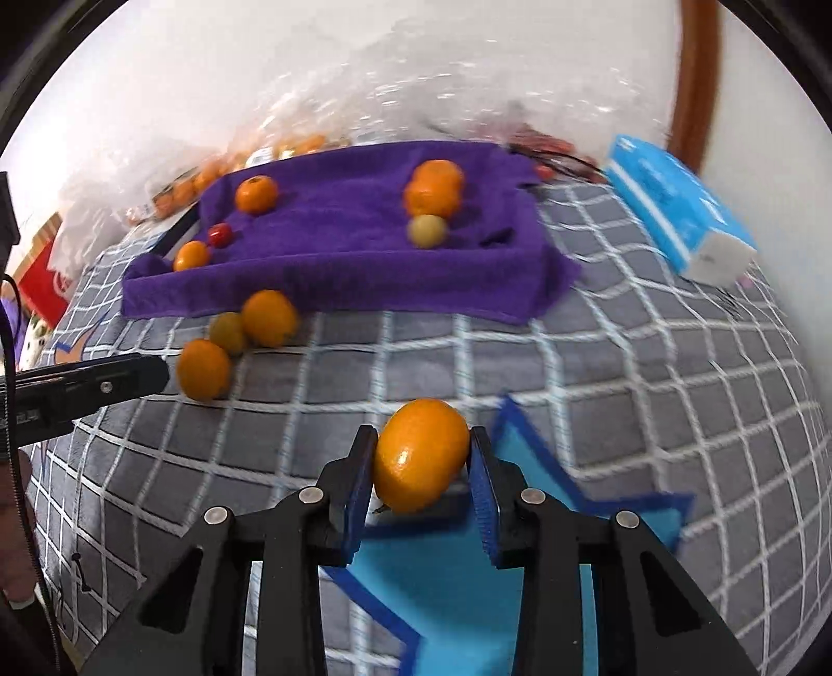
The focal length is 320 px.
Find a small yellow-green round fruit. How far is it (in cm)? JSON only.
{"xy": [426, 231], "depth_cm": 19.2}
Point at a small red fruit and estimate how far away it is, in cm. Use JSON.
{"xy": [221, 235], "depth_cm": 23.6}
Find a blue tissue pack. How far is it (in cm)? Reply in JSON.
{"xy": [645, 177], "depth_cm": 19.8}
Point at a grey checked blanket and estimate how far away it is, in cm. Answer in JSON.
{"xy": [651, 381], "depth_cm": 13.6}
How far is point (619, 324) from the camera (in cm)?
15.9
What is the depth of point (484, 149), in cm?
26.4
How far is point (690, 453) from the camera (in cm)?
11.1
